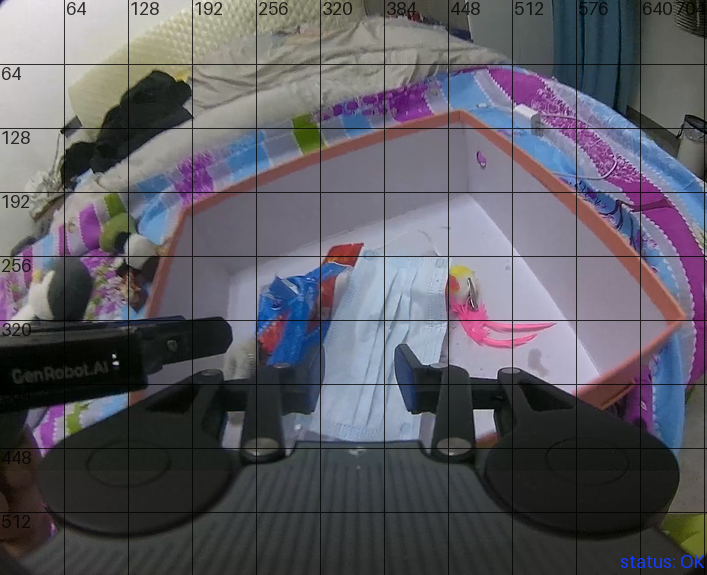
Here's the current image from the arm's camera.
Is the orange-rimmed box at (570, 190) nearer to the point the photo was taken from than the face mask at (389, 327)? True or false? True.
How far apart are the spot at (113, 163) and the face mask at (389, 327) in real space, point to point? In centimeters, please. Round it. 106 cm.
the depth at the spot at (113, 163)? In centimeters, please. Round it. 80 cm.
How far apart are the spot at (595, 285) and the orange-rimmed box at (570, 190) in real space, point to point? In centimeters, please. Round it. 7 cm.
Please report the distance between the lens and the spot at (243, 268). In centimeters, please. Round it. 41 cm.
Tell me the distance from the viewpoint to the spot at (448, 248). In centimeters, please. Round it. 34 cm.
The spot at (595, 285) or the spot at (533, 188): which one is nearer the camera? The spot at (595, 285).
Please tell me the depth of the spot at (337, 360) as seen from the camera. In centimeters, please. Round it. 25 cm.
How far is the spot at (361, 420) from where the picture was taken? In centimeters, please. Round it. 22 cm.
